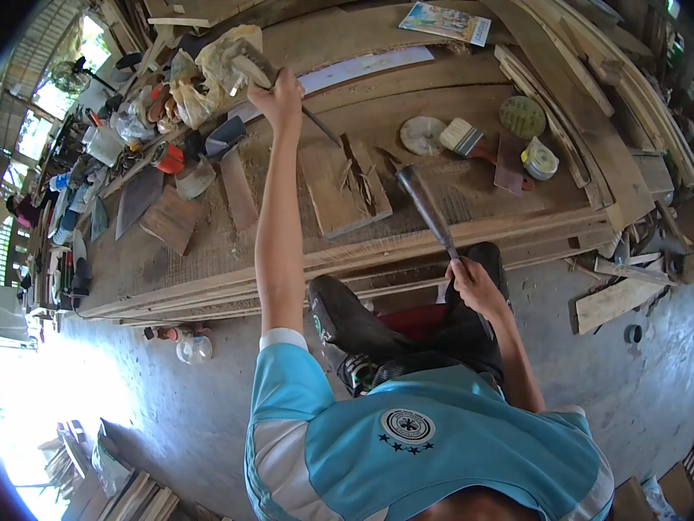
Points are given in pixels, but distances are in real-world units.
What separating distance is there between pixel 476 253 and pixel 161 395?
74.72 inches

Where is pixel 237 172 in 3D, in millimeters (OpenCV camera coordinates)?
(-237, -189, 520)

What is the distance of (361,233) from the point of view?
429mm

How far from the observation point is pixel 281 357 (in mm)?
228

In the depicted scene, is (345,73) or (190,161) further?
(190,161)

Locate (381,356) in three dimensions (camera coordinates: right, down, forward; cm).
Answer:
(6.6, 18.7, 49.6)

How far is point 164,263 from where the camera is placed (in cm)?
54.5

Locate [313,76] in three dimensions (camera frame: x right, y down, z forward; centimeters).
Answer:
(-8.5, -43.0, 51.8)

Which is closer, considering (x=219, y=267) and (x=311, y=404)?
(x=311, y=404)

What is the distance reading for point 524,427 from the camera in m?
0.176

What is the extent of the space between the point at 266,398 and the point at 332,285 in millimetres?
397

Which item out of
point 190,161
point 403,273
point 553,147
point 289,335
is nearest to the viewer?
point 289,335

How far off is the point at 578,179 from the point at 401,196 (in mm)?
346

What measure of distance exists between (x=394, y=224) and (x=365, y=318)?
0.729 feet

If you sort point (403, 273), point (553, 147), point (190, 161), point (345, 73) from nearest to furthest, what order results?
point (553, 147) < point (345, 73) < point (190, 161) < point (403, 273)

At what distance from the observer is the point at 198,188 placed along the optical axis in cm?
54.7

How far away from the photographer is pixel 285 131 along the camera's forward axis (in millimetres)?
301

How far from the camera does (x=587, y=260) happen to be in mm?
816

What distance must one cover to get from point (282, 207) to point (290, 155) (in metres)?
0.070

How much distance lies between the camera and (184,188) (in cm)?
54.0

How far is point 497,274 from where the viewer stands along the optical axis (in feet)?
1.586

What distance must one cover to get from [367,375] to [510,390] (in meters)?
0.268
